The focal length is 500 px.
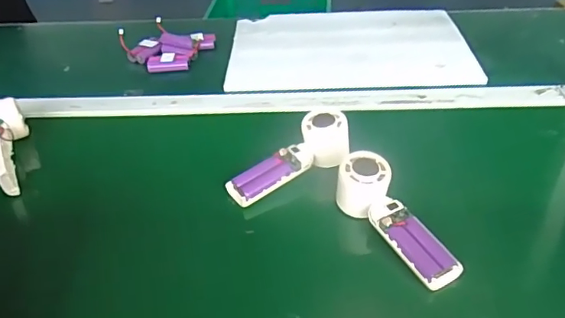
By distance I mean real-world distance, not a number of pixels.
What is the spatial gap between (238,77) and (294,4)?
1.36 m

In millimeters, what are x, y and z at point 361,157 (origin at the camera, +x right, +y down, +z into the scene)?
(88, -2, 560)

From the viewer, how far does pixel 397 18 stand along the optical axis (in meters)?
0.93

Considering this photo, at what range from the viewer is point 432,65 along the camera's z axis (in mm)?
793

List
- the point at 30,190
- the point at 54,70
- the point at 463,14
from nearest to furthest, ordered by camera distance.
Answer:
the point at 30,190 < the point at 54,70 < the point at 463,14

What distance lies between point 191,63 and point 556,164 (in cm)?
60.2

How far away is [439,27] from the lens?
0.89 metres

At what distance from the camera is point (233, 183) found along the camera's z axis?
597mm

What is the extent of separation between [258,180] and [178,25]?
0.49 meters

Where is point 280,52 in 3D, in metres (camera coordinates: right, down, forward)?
(-0.002, -0.181, 0.860)

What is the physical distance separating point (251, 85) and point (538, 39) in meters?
0.53

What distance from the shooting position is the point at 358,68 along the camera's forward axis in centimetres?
81.2

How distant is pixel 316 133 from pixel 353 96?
0.568 ft

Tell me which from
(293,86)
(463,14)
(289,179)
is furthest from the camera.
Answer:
(463,14)

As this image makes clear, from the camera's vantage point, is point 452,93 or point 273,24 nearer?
point 452,93

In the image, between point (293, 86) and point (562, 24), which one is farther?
point (562, 24)

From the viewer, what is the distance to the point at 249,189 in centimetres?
59.0

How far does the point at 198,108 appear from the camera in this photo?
0.74 meters

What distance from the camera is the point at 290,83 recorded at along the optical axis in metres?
0.80

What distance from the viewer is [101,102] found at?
771 millimetres

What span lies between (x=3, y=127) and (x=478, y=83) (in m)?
0.67

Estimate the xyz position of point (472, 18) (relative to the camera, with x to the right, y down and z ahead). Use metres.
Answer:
(0.382, -0.282, 1.005)

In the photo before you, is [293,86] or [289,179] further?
[293,86]
